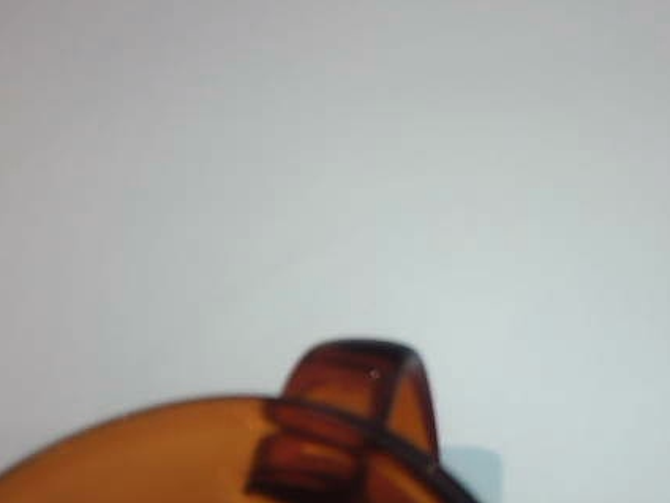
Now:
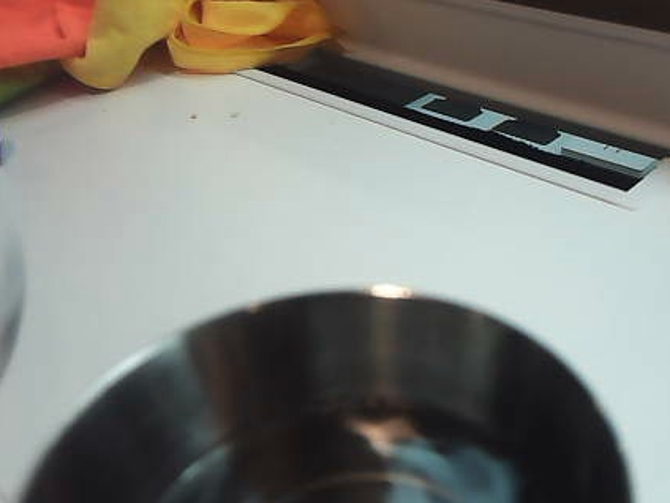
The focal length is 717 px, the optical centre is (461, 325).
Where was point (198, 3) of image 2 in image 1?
out of view
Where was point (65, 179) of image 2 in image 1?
out of view
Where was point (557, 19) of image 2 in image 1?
out of view
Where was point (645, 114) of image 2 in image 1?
out of view
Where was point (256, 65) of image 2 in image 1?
out of view
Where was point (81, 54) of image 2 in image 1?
out of view
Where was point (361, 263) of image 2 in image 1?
out of view
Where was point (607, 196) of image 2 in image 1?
out of view
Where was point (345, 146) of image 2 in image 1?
out of view
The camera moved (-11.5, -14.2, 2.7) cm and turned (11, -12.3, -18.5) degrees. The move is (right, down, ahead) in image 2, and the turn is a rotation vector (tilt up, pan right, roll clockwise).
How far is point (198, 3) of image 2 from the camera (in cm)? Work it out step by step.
In image 1: out of view, so can't triangulate
Depth ≈ 60.1 cm
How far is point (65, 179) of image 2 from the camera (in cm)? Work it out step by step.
In image 1: out of view, so can't triangulate
Depth ≈ 46.6 cm
